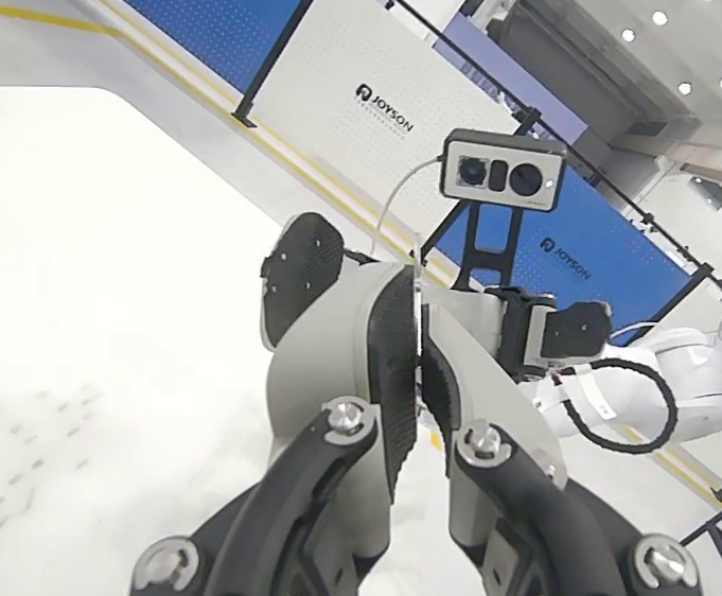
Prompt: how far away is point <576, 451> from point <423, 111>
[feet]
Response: approx. 7.3 ft

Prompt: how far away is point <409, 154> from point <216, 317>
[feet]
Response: approx. 9.5 ft

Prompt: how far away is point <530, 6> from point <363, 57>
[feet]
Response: approx. 17.6 ft

